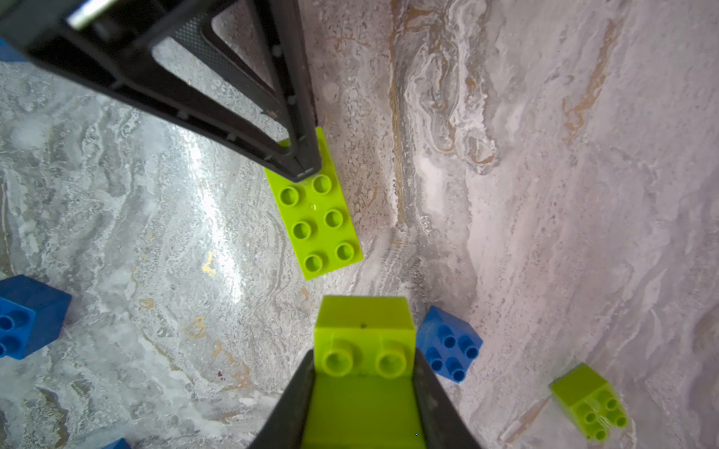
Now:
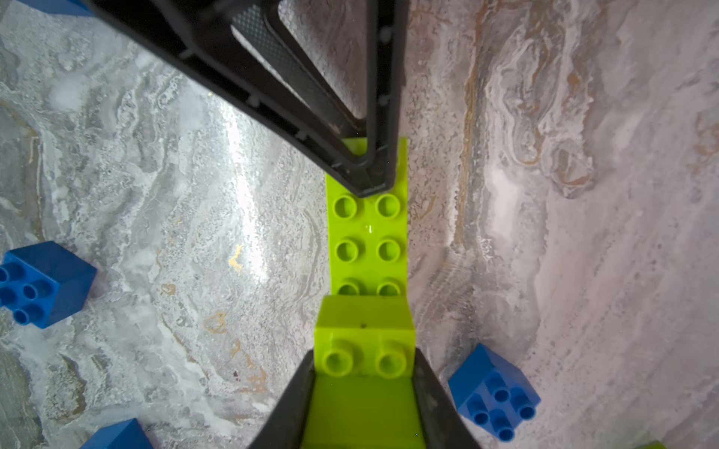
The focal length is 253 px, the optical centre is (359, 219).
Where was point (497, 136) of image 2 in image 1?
[419, 132]
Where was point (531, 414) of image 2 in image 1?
[476, 354]
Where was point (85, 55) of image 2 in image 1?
[46, 96]
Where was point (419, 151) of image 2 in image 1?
[359, 150]
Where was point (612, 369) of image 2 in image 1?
[538, 309]
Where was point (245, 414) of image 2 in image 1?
[233, 411]
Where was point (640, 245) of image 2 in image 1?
[541, 205]
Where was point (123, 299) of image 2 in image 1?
[101, 321]
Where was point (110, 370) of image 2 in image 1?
[92, 394]
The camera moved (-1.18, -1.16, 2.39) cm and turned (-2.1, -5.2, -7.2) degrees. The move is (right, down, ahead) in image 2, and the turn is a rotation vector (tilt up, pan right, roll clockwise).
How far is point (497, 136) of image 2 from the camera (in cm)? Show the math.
Same point in image 1: (419, 132)
Lens distortion: small
With the camera's turn undone = (419, 132) rotated by (2.1, 5.2, 7.2) degrees = (456, 129)
Shift in x = 456 - 497 = -41 px
Pixels from centre = 456 - 359 = 97 px
Depth = (focal length × move right - pixels from centre × move ahead) / shift = (253 × (-1.18) - 97 × 2.39) / (-41) = (-298.54 - 231.83) / (-41) = -530.37 / (-41) = 12.9 cm
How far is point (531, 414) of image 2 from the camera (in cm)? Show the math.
Same point in image 1: (476, 354)
Lens distortion: small, but non-square pixels can throw off triangulation
Depth ≈ 12.9 cm
